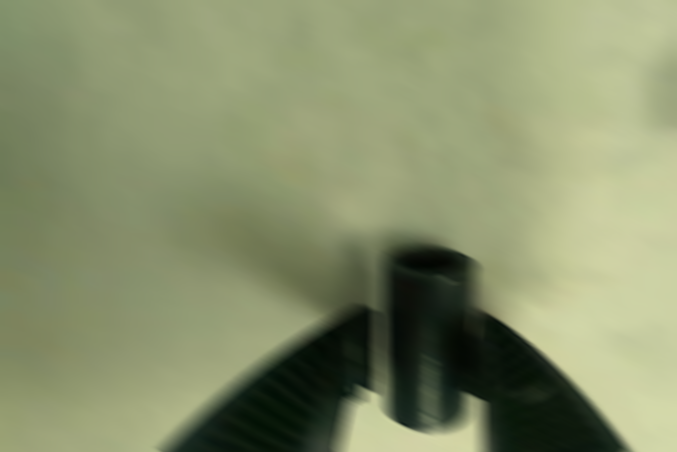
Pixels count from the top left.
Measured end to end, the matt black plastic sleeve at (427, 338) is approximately 4.0 centimetres.
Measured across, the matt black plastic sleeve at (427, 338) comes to 1.8 centimetres.
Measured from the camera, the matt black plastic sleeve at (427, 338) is 11.3 centimetres away.
